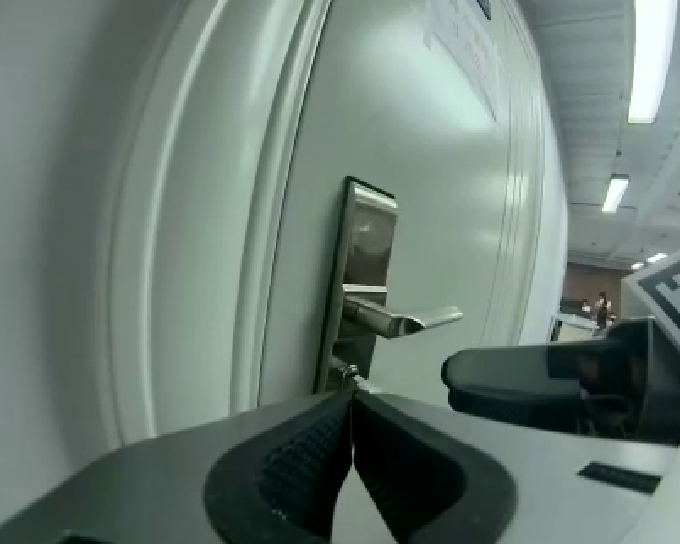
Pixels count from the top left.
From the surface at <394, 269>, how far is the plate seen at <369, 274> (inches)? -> About 2.1 in apart.
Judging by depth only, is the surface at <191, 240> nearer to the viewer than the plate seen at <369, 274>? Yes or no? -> Yes.
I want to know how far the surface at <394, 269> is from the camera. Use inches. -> 11.6 in or so.
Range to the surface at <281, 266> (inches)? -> That's 7.9 in.
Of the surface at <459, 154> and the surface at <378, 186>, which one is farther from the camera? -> The surface at <459, 154> is further.
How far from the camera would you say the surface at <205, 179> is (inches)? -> The camera is 5.4 in from the surface at <205, 179>.
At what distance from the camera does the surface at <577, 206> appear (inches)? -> Maybe 118.0 in.
